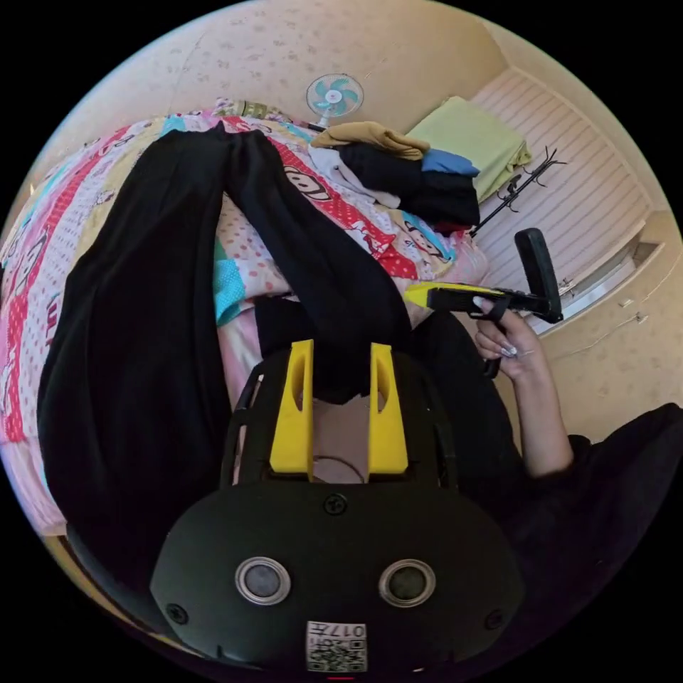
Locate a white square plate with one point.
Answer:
I can't answer that: there isn't a white square plate in the photo.
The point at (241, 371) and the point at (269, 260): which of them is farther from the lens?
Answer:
The point at (269, 260)
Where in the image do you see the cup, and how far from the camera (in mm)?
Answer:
The camera can't see the cup from here.
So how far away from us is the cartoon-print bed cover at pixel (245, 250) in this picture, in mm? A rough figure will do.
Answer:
212 millimeters
